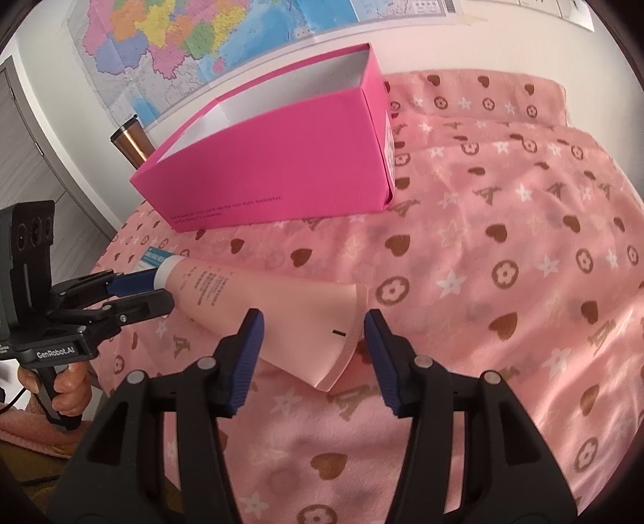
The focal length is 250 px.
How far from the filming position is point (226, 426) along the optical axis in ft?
0.408

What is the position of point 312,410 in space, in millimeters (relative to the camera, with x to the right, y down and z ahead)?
(0, 85, 114)

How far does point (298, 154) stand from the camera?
0.561 ft

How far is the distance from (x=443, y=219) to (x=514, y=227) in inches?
2.30

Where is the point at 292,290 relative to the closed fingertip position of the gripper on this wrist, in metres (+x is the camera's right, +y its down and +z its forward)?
(-0.012, -0.017, 0.001)

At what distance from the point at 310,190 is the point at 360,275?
0.271 feet

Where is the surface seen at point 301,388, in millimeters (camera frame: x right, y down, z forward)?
(-6, 77, 126)

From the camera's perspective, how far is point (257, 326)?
104 millimetres

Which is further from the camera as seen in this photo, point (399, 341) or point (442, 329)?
point (442, 329)

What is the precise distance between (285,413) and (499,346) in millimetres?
123

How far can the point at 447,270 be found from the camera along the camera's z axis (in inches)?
5.59

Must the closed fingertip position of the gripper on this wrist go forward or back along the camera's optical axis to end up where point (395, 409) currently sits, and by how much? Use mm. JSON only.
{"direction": "back", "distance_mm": 63}

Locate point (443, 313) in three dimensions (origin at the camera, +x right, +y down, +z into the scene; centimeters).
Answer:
(7.6, 3.5, 12.6)

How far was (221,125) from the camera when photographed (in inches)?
15.34

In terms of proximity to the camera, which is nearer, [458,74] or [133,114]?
[458,74]

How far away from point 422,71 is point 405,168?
20.0cm

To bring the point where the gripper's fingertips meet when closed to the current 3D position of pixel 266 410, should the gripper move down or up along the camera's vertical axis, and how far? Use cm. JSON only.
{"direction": "down", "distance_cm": 5.7}

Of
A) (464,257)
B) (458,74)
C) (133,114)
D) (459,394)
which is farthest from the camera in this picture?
(133,114)

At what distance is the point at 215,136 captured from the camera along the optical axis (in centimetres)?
17.0

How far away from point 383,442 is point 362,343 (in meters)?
0.059

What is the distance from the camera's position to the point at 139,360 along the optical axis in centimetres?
18.7

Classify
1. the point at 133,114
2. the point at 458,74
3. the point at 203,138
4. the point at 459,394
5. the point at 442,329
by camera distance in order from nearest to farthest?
1. the point at 459,394
2. the point at 442,329
3. the point at 203,138
4. the point at 458,74
5. the point at 133,114

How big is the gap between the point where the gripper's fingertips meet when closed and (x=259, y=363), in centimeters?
5.5

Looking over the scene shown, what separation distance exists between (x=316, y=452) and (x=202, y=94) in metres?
0.599

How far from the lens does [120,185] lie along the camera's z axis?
34.12 inches

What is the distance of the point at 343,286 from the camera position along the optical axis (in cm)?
13.1

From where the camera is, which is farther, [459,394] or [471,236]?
[471,236]
